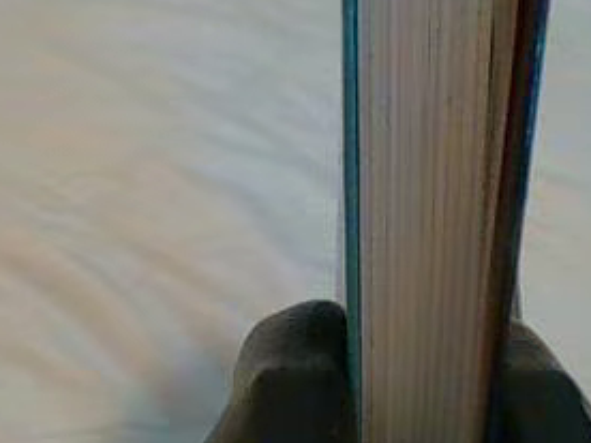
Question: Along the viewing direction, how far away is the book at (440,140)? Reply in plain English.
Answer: Approximately 6.7 centimetres.

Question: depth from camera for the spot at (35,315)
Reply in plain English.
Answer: Around 29.6 centimetres.

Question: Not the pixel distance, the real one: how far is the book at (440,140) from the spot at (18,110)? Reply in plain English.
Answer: They're about 32.5 centimetres apart.

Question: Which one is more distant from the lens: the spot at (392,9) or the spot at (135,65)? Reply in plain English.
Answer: The spot at (135,65) is further.

